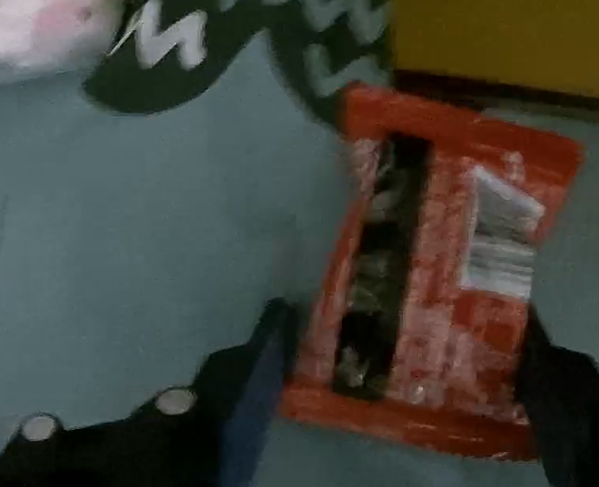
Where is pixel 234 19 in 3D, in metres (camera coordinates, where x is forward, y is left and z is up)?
(0.140, 0.022, 0.068)

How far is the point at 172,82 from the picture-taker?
5.59 inches

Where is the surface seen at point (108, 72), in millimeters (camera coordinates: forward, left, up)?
(144, 64, 53)

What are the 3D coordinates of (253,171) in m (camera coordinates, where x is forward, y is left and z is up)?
(0.134, 0.013, 0.020)

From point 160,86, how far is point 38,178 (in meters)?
0.052

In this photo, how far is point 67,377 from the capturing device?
137 millimetres

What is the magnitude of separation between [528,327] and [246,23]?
11.8 cm

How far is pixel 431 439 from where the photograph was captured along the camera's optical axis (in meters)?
0.102

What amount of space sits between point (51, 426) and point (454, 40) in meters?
0.112

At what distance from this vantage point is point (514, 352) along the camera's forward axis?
10.1 cm

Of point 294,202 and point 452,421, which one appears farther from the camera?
point 294,202

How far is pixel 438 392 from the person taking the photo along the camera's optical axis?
10.3 cm

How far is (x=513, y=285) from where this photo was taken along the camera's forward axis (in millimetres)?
104

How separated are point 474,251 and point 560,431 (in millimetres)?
46

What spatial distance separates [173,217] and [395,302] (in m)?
0.068

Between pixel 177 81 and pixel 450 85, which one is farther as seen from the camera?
pixel 177 81

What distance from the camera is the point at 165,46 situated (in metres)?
0.143

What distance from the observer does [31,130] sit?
0.487 feet

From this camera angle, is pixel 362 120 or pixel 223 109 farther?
pixel 223 109

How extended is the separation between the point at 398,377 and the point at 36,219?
120 millimetres

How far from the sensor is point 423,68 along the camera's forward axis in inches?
4.34
